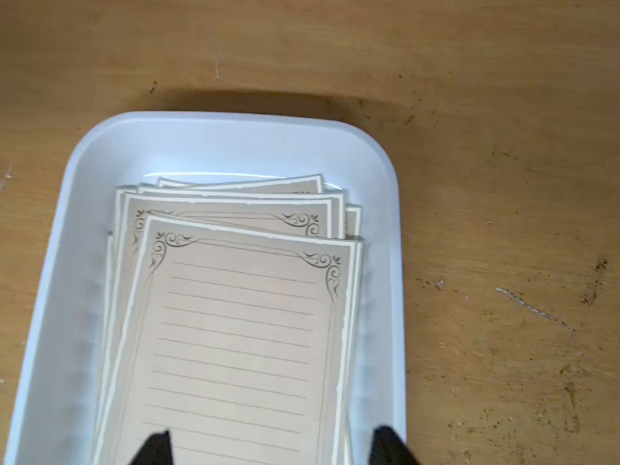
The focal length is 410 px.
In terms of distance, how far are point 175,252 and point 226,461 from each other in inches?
6.22

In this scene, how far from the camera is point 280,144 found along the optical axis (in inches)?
13.21

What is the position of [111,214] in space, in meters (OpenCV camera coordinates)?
(-0.163, -0.014, 0.318)

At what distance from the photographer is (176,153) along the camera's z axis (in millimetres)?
340

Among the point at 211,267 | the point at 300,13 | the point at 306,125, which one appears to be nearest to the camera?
the point at 306,125

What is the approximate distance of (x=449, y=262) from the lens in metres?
0.366

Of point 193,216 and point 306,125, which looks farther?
point 193,216

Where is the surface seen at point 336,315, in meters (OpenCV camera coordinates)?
(0.019, 0.062, 0.340)

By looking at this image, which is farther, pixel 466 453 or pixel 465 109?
pixel 465 109

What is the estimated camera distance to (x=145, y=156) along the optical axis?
0.328m

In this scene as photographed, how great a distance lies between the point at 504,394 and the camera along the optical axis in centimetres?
34.6

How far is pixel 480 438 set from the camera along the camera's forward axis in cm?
33.7

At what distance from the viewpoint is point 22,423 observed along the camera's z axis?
0.803 ft

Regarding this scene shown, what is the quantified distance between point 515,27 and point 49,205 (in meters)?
0.472

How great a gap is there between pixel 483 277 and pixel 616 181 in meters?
0.146

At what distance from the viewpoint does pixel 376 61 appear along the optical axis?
405 millimetres

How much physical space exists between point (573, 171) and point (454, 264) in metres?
0.135

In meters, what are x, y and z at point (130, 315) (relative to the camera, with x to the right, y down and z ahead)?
(-0.148, 0.063, 0.325)

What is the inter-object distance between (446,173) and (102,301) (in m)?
0.311

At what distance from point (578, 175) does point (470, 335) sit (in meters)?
0.168

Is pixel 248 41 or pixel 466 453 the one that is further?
pixel 248 41

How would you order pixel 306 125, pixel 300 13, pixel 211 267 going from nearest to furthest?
pixel 306 125 → pixel 211 267 → pixel 300 13

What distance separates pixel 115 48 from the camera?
15.34 inches
